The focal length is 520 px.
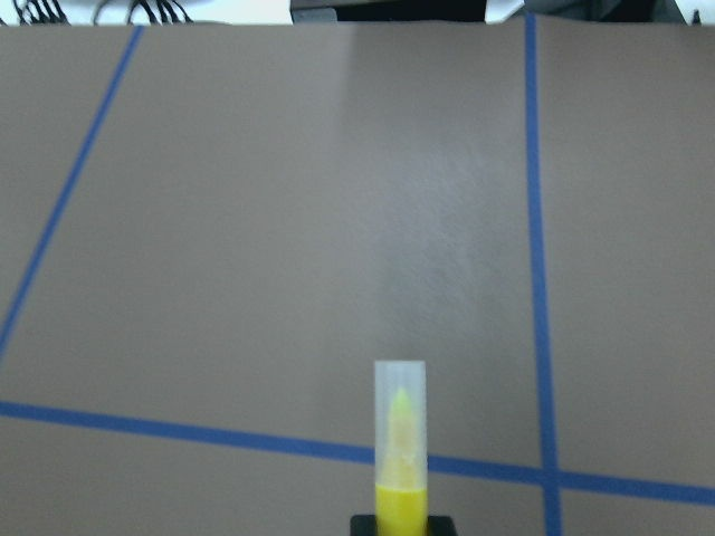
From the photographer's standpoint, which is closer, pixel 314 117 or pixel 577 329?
pixel 577 329

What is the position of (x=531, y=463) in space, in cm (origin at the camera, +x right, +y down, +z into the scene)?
(11.4, 13.0, 33.9)

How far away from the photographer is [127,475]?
1.188 ft

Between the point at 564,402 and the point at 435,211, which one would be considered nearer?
the point at 564,402

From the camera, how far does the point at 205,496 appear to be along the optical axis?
0.349 metres

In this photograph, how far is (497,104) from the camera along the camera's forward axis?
1.493 ft

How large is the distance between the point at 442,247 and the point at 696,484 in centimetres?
22.7

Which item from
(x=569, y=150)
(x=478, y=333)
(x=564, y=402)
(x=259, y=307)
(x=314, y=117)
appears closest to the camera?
(x=564, y=402)

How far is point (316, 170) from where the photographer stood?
453mm

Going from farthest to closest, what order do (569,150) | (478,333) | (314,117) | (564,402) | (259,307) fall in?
(314,117)
(569,150)
(259,307)
(478,333)
(564,402)

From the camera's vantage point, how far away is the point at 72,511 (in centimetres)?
35.5

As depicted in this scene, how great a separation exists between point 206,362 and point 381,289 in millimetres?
145

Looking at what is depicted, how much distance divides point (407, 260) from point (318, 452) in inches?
6.21

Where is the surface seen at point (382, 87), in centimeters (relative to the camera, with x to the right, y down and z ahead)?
(2.3, -16.8, 48.6)

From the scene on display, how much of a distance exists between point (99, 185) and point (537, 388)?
411 mm

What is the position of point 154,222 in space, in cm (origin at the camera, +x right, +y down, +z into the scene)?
(-17.7, -3.8, 44.8)

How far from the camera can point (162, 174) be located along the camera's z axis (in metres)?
0.470

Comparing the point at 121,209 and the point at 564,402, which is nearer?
the point at 564,402

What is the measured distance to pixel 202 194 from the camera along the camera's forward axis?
0.456 meters

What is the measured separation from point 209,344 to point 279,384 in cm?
6.5

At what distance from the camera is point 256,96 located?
0.496m

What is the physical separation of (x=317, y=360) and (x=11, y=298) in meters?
0.270

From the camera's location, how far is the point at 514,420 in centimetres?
35.1
